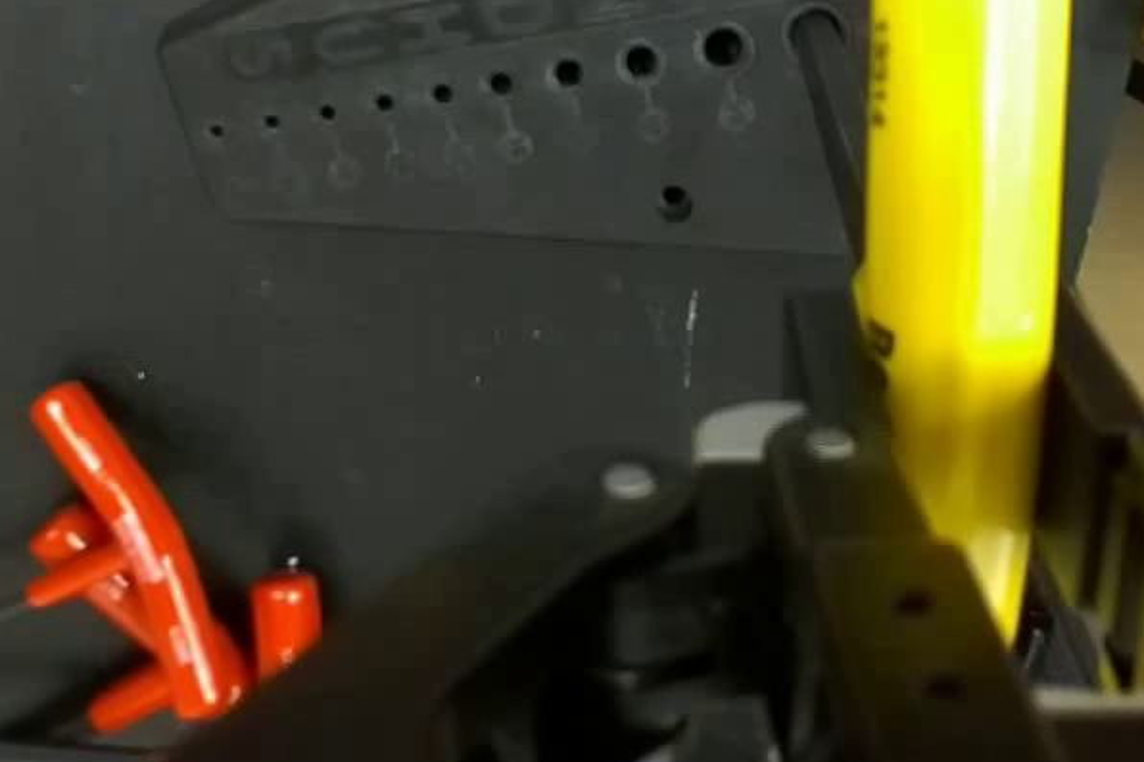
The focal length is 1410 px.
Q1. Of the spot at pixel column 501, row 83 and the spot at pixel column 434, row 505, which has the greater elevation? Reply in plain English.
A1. Of the spot at pixel column 501, row 83 and the spot at pixel column 434, row 505, the spot at pixel column 501, row 83 is higher.

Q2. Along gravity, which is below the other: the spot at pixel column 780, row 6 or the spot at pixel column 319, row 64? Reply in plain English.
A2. Of the spot at pixel column 780, row 6 and the spot at pixel column 319, row 64, the spot at pixel column 319, row 64 is lower.

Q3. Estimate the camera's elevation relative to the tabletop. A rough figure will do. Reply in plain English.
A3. The camera is 15 inches above the tabletop.

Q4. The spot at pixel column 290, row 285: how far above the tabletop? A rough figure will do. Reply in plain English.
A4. Measured up from the tabletop, the spot at pixel column 290, row 285 is at 0 inches.

